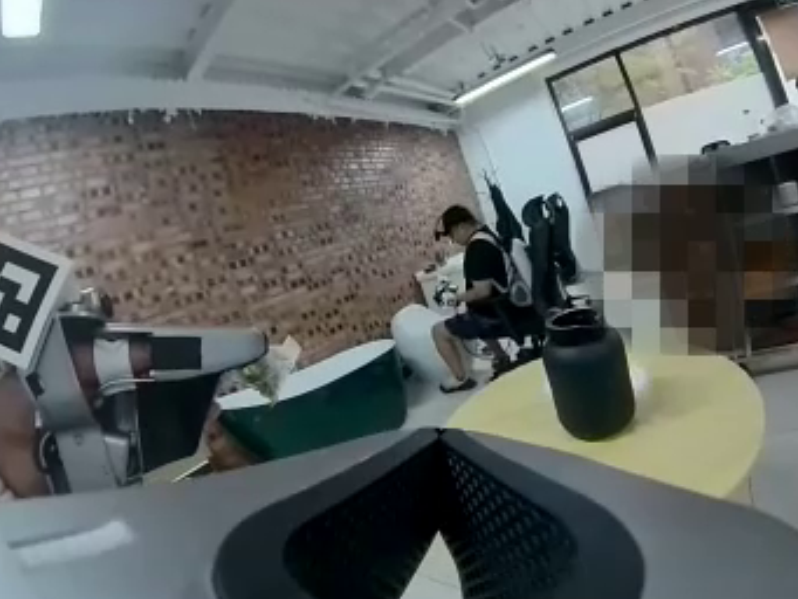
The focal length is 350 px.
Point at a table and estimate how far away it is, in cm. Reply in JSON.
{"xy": [693, 415], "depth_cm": 47.8}
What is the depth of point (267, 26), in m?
2.12
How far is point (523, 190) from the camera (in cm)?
471.1
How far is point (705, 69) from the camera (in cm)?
329.1
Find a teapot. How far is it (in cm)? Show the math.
Location: (588, 375)
Edges: (548, 383), (627, 361)
Span in the image = √((627 − 548)² + (383 − 361)²) = 82 px
True span ≈ 12.9 cm
Distance from the camera = focal length × true span ÷ span in the image = 350 × 12.9 ÷ 82 = 55.1 cm
